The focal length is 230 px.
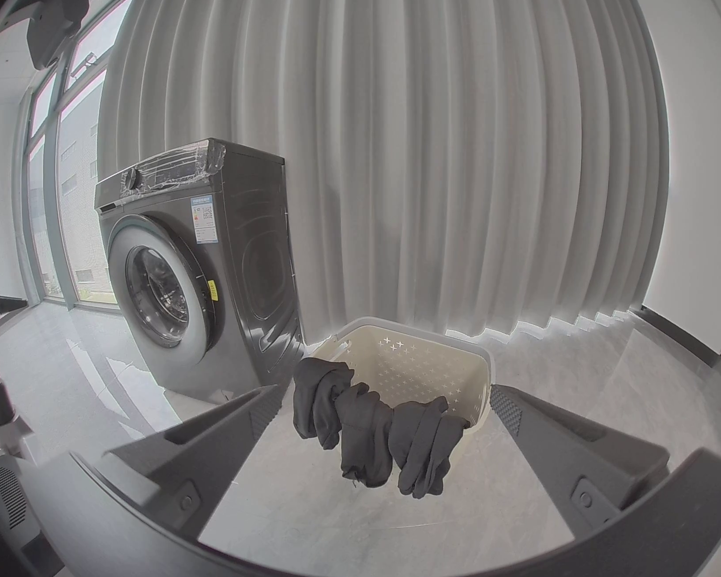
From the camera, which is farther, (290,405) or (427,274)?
(427,274)

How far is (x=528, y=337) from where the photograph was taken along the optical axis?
3.289 feet

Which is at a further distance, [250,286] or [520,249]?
[520,249]

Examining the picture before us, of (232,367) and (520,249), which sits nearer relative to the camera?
(232,367)

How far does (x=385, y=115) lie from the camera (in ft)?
2.360

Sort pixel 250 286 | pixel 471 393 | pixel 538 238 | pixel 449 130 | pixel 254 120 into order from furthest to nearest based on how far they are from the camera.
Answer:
pixel 538 238
pixel 254 120
pixel 449 130
pixel 250 286
pixel 471 393

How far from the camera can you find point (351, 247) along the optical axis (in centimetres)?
90.6

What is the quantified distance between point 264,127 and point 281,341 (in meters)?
0.843

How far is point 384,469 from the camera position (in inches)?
15.20

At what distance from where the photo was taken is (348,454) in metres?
0.378

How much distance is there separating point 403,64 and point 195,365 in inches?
47.90

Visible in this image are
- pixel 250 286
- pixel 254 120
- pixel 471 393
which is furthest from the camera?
pixel 254 120

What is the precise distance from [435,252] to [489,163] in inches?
16.85

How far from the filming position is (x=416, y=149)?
2.464ft

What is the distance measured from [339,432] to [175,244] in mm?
551

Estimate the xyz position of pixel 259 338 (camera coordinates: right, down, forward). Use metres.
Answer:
(-0.305, 0.152, 0.666)

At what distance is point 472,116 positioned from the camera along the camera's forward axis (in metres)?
0.678

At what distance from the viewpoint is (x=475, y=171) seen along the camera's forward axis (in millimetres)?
779

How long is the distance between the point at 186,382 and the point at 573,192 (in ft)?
5.830

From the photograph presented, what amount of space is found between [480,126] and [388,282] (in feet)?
2.478

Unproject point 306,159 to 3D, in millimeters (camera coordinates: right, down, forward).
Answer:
(-217, -490, 798)

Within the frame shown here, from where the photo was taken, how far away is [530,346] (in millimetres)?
940

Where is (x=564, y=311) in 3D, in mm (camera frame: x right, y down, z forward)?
(1119, 146, 982)
